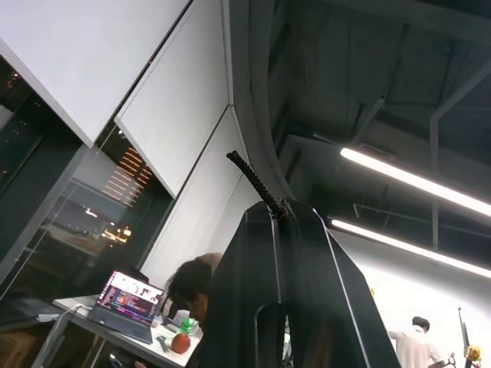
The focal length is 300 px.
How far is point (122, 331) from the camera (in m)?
1.263
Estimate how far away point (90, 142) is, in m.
1.308
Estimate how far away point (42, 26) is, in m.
0.960
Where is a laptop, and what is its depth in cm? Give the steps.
Position in the image: (128, 303)
Endpoints: (100, 294), (154, 316)
Apparent span = √((154 − 100)² + (316 − 294)²) = 58 px
True span ≈ 27.5 cm
Distance from the camera = focal length × true span ÷ apparent span = 300 × 27.5 ÷ 58 = 142.2 cm
